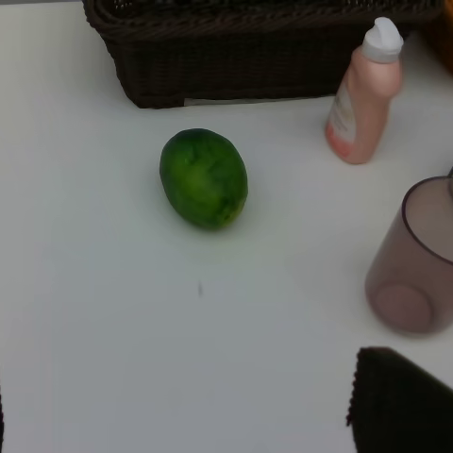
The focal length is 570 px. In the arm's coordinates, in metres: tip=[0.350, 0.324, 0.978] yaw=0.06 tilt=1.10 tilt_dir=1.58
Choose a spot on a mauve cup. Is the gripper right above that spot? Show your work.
Mauve cup: pixel (419, 260)
Going straight down, the gripper lands: below the picture
Error right in the picture ≈ 0.160 m
Error up in the picture ≈ 0.144 m
Picture right, in the arm's axes = (cos(yaw), sin(yaw)) = (cos(0.06), sin(0.06)) = (0.998, 0.060)
Picture up, in the arm's axes = (-sin(yaw), cos(yaw)) = (-0.060, 0.998)
Move = error right × picture right + error up × picture up = 0.160 × (0.998, 0.060) + 0.144 × (-0.060, 0.998) = (0.151, 0.153) m
Goal = tip + move = (0.350, 0.324) + (0.151, 0.153) = (0.501, 0.477) m
Length of the move = √(0.151² + 0.153²) = 0.215 m
Lined up (within 0.02 m)? 0.215 ≥ 0.02, so no
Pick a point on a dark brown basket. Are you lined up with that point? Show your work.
Dark brown basket: pixel (259, 57)
Going straight down, the gripper lands: below the picture
Error right in the picture ≈ 0.098 m
Error up in the picture ≈ 0.367 m
Picture right, in the arm's axes = (cos(yaw), sin(yaw)) = (cos(0.06), sin(0.06)) = (0.998, 0.060)
Picture up, in the arm's axes = (-sin(yaw), cos(yaw)) = (-0.060, 0.998)
Move = error right × picture right + error up × picture up = 0.098 × (0.998, 0.060) + 0.367 × (-0.060, 0.998) = (0.076, 0.372) m
Goal = tip + move = (0.350, 0.324) + (0.076, 0.372) = (0.426, 0.696) m
Length of the move = √(0.076² + 0.372²) = 0.380 m
Lined up (within 0.02 m)? 0.380 ≥ 0.02, so no
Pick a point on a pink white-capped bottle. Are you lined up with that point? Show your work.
Pink white-capped bottle: pixel (362, 99)
Going straight down, the gripper lands: below the picture
Error right in the picture ≈ 0.168 m
Error up in the picture ≈ 0.302 m
Picture right, in the arm's axes = (cos(yaw), sin(yaw)) = (cos(0.06), sin(0.06)) = (0.998, 0.060)
Picture up, in the arm's axes = (-sin(yaw), cos(yaw)) = (-0.060, 0.998)
Move = error right × picture right + error up × picture up = 0.168 × (0.998, 0.060) + 0.302 × (-0.060, 0.998) = (0.150, 0.311) m
Goal = tip + move = (0.350, 0.324) + (0.150, 0.311) = (0.500, 0.635) m
Length of the move = √(0.150² + 0.311²) = 0.345 m
Lined up (within 0.02 m)? 0.345 ≥ 0.02, so no
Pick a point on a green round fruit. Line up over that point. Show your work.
Green round fruit: pixel (202, 178)
Going straight down, the gripper lands: below the picture
Error right in the picture ≈ 0.046 m
Error up in the picture ≈ 0.243 m
Picture right, in the arm's axes = (cos(yaw), sin(yaw)) = (cos(0.06), sin(0.06)) = (0.998, 0.060)
Picture up, in the arm's axes = (-sin(yaw), cos(yaw)) = (-0.060, 0.998)
Move = error right × picture right + error up × picture up = 0.046 × (0.998, 0.060) + 0.243 × (-0.060, 0.998) = (0.031, 0.245) m
Goal = tip + move = (0.350, 0.324) + (0.031, 0.245) = (0.381, 0.569) m
Length of the move = √(0.031² + 0.245²) = 0.247 m
Lined up already (within 0.02 m)? 0.247 ≥ 0.02, so no
